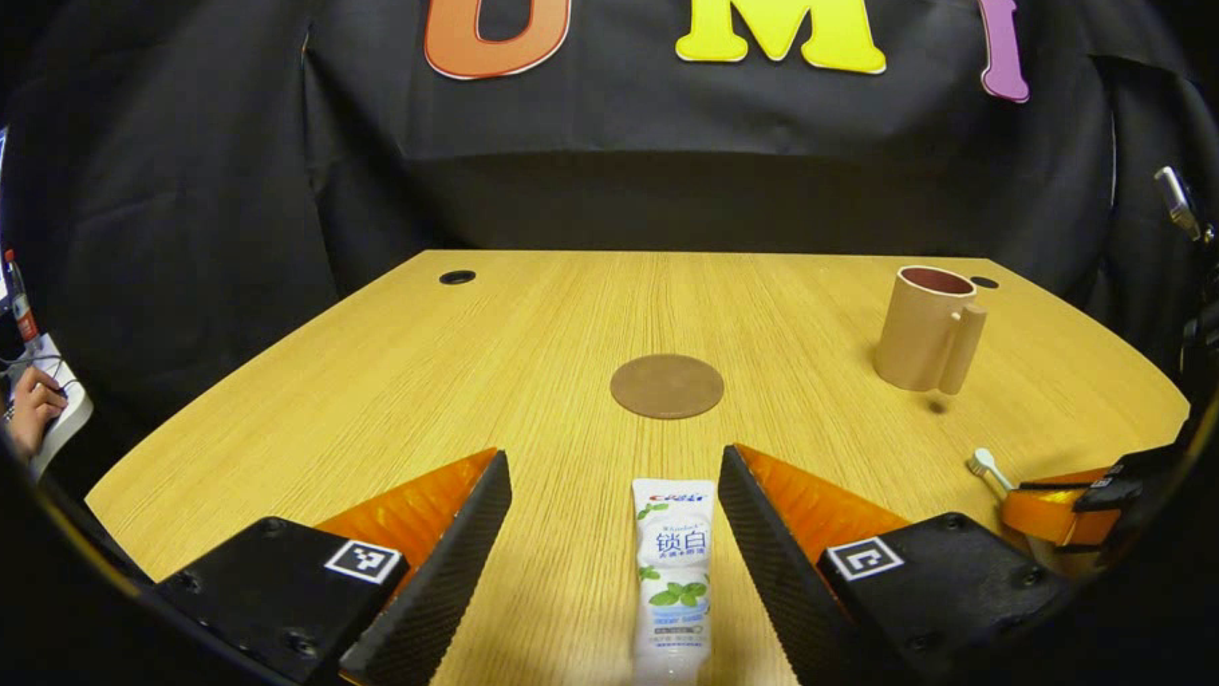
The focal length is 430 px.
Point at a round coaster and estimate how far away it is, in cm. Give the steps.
Pixel: (665, 386)
Edges: (610, 387), (724, 387)
Apparent size = 724 − 610 = 114 px
Physical size ≈ 8.4 cm
Distance from the camera = focal length × physical size ÷ apparent size = 430 × 8.4 ÷ 114 = 31.7 cm
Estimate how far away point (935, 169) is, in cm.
54.1
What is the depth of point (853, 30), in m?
0.477
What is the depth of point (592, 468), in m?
0.230
